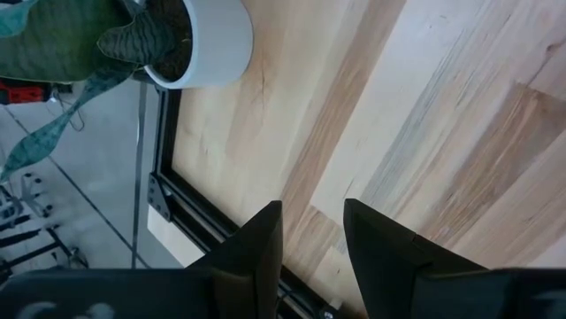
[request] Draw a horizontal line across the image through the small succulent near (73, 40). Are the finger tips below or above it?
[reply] The finger tips appear below the small succulent near (73, 40) in the image.
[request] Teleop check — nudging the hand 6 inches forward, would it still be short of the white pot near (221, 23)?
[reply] Yes.
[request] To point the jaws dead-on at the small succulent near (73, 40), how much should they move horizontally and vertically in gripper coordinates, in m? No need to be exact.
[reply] Move the gripper 0.14 meters left and 0.07 meters up.
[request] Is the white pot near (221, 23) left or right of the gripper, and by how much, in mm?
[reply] 70 millimeters left or so.
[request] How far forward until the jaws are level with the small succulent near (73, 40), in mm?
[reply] 95 millimeters along the approach axis.
